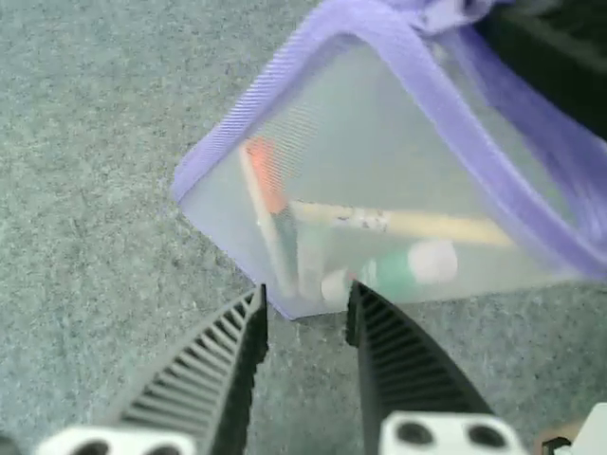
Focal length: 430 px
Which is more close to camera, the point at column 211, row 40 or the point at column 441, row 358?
The point at column 441, row 358.
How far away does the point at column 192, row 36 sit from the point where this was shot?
Approx. 390 millimetres.
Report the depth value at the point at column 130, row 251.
Approx. 312 millimetres.
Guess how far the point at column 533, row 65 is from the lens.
Approx. 93 millimetres.
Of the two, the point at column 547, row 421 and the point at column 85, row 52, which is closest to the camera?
The point at column 547, row 421.
